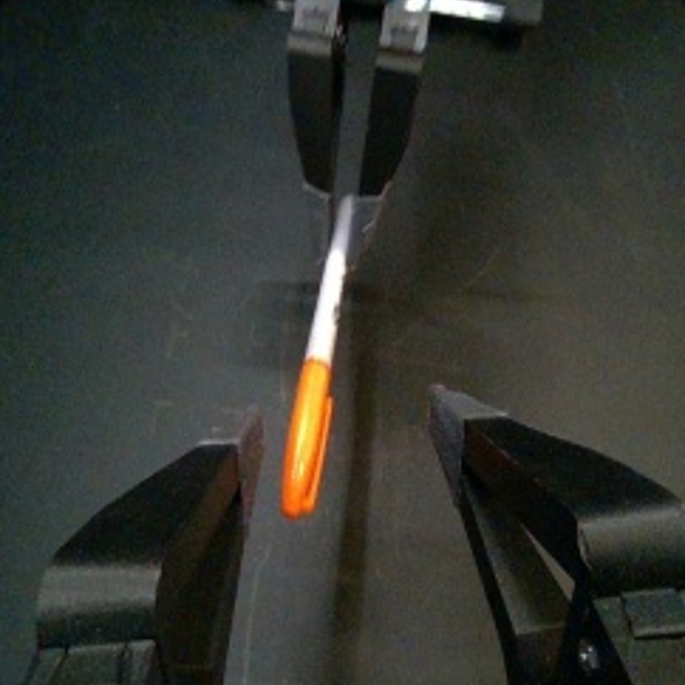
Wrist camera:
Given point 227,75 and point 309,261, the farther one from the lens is point 227,75.
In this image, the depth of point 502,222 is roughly 346 mm.
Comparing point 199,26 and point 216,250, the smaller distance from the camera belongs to point 216,250.
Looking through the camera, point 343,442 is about 268 mm away.
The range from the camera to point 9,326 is 292 mm.
